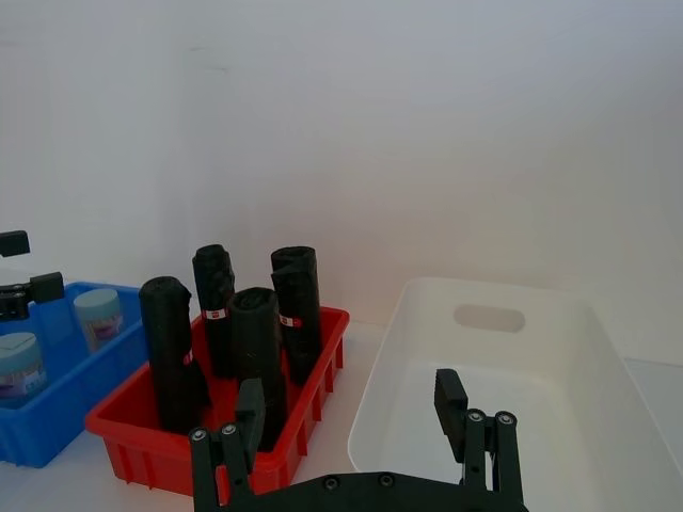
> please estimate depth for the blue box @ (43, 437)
38.3 centimetres.
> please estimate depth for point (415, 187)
53.0 centimetres.
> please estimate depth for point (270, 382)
36.4 centimetres.
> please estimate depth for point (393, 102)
50.1 centimetres.
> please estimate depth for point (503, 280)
54.3 centimetres.
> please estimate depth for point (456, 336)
50.1 centimetres.
